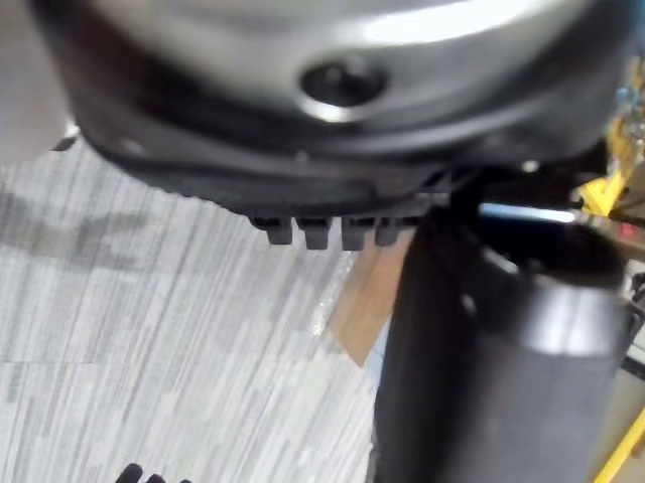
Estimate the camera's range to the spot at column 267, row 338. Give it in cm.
89.2 centimetres
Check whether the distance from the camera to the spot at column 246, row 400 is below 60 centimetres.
No
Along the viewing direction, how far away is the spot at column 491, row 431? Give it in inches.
1.8 inches
